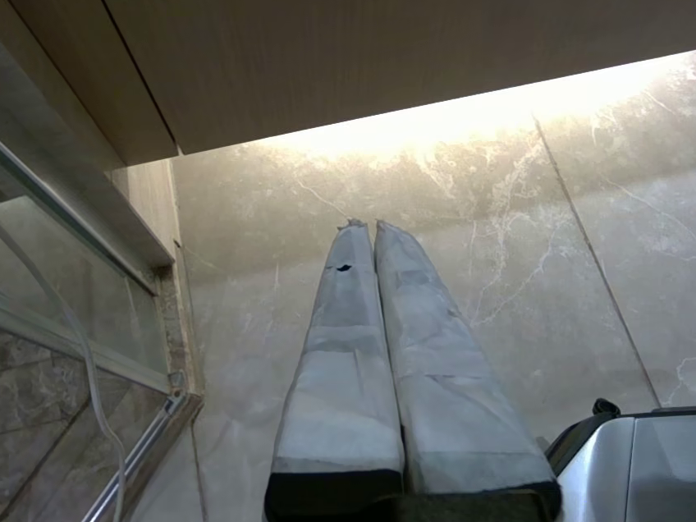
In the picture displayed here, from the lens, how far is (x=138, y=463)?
579 mm

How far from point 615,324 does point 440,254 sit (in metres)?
0.240

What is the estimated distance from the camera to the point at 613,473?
42.0 cm

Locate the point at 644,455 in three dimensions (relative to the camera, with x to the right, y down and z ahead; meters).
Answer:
(0.229, 0.151, 0.424)

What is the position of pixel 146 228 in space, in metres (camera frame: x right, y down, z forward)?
(-0.221, -0.035, 0.567)

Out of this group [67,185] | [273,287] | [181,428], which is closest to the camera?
[67,185]

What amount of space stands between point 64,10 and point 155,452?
457 mm

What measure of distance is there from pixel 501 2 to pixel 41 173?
41.0 cm

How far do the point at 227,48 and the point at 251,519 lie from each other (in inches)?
19.34

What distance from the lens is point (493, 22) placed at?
494 mm

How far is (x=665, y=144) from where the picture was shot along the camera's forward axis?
808mm

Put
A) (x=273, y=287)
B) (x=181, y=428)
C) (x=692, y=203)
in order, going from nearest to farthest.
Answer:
(x=181, y=428), (x=273, y=287), (x=692, y=203)

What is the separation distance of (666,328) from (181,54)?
0.662 m

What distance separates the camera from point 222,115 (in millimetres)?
507

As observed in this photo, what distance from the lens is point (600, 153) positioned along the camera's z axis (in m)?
0.797

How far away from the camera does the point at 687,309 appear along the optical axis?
28.25 inches

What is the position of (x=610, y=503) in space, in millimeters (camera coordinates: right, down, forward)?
(198, 185, 413)

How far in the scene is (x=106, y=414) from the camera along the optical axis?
0.597 m

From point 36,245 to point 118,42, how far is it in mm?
166

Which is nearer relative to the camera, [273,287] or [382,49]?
[382,49]

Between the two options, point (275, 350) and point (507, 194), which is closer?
point (275, 350)

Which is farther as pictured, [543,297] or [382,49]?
[543,297]

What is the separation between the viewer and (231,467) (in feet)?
2.016
